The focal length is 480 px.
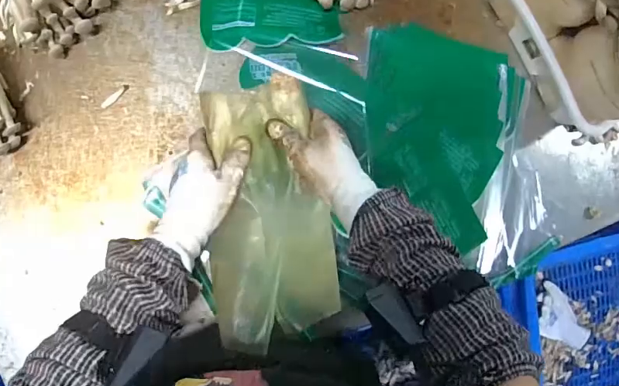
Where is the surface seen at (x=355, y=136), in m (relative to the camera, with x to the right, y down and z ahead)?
(0.064, -0.077, 0.641)

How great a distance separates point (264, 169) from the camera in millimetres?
536

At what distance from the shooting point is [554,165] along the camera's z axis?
69.3 centimetres

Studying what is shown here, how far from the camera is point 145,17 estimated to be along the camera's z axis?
1.930 ft

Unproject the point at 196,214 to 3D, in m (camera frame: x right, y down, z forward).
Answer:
(-0.112, 0.021, 0.462)

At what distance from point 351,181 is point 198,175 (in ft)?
0.512

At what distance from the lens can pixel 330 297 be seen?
0.578 metres

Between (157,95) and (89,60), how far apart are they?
0.107m

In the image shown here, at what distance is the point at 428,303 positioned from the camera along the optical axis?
0.419 m

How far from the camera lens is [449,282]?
1.387ft

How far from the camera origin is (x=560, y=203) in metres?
0.683

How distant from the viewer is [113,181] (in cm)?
57.2

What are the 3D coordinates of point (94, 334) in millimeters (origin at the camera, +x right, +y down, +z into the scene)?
(-185, 122, 368)

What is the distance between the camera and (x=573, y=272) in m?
0.954

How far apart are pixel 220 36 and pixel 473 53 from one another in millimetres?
375

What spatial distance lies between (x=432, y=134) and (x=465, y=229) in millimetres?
141

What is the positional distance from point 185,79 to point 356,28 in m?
0.246
